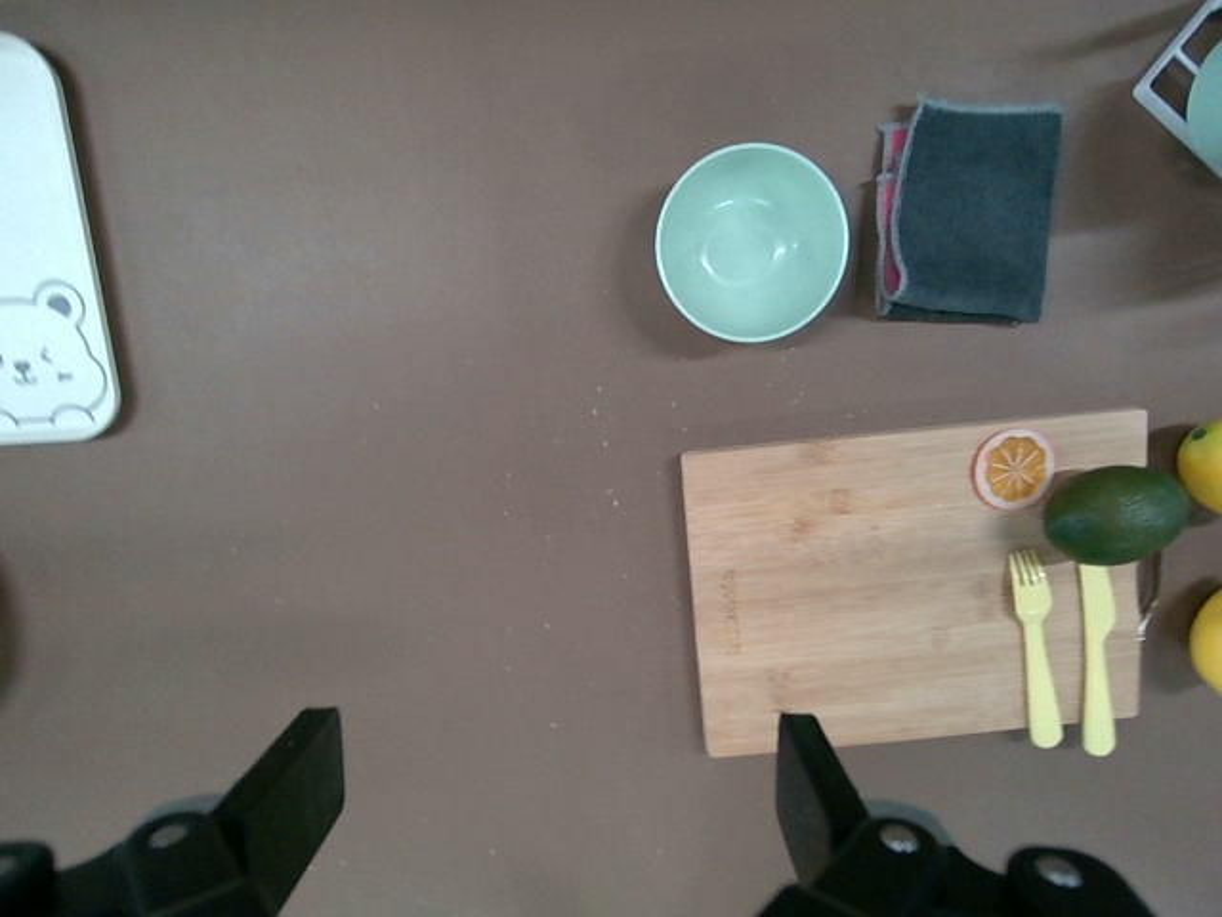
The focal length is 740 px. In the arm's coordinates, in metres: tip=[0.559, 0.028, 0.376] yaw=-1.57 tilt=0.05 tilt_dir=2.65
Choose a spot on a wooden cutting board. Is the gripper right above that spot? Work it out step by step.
Wooden cutting board: at (846, 554)
Spot straight below the gripper: (607, 462)
Error right in the picture ≈ 0.171 m
Error up in the picture ≈ -0.066 m
Picture right, in the arm's axes = (cos(yaw), sin(yaw)) = (cos(-1.57), sin(-1.57)) = (0.001, -1.000)
Picture up, in the arm's axes = (-sin(yaw), cos(yaw)) = (1.000, 0.001)
Move = error right × picture right + error up × picture up = 0.171 × (0.001, -1.000) + (-0.066) × (1.000, 0.001) = (-0.066, -0.171) m
New position = tip + move = (0.559, 0.028) + (-0.066, -0.171) = (0.493, -0.143) m
Length of the move = √((-0.066)² + (-0.171)²) = 0.183 m
Lined up (within 0.02 m)? 0.183 ≥ 0.02, so no
